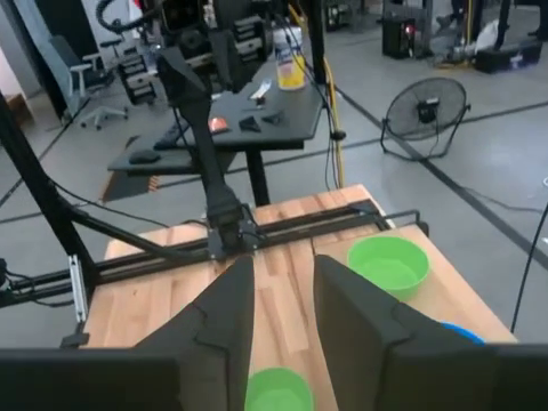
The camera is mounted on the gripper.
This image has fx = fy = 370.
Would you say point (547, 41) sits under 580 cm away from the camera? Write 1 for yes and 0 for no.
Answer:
1
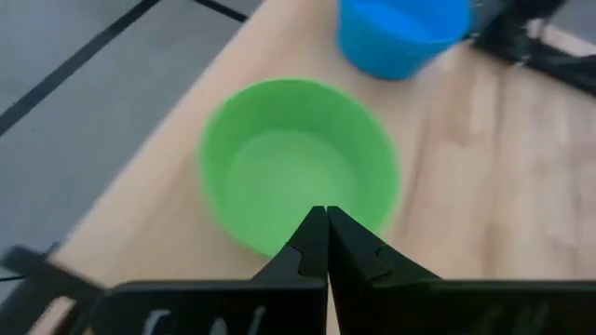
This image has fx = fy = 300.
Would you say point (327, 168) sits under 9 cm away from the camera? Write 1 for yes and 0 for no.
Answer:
0
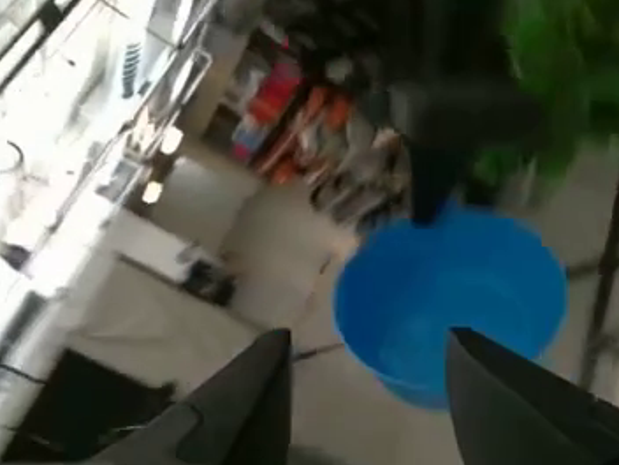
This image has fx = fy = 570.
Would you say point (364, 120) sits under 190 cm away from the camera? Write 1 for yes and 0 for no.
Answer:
0
